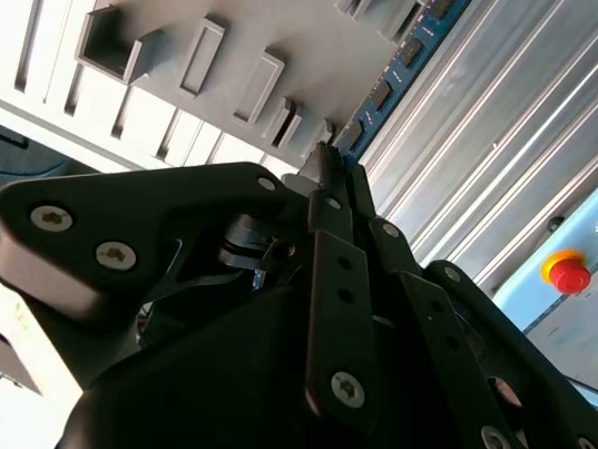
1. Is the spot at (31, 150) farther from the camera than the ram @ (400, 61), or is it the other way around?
spot at (31, 150)
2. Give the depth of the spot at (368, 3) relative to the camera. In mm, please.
277
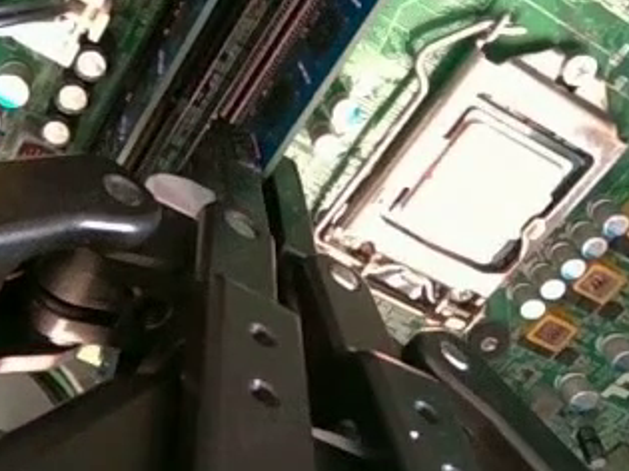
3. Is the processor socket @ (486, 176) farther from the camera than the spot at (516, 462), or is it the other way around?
processor socket @ (486, 176)
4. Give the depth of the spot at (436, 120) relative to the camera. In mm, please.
184
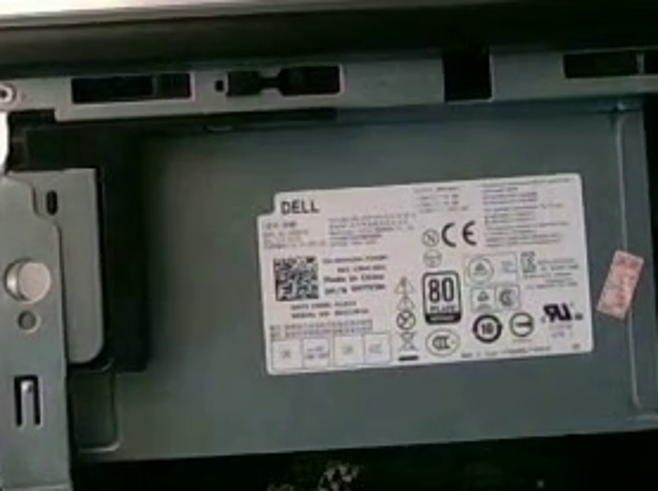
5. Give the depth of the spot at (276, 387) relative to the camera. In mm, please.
224
